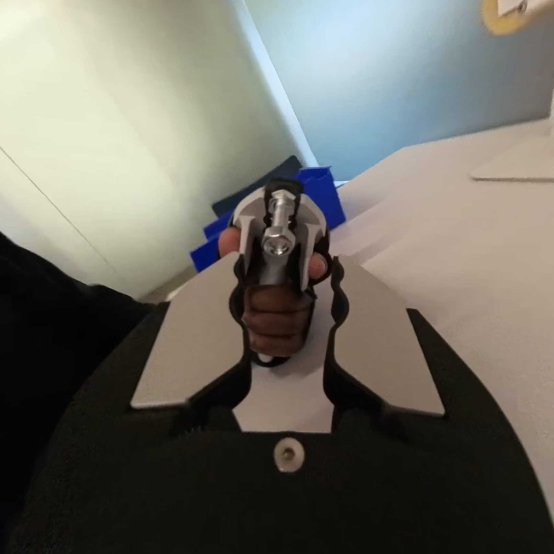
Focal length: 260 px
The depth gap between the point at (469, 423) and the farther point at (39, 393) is 0.193 m.
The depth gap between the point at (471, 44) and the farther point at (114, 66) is 0.654 m.
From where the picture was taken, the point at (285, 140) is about 1.337 m away.
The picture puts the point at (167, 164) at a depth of 1.244 m.
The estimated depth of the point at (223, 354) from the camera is 0.073 m.
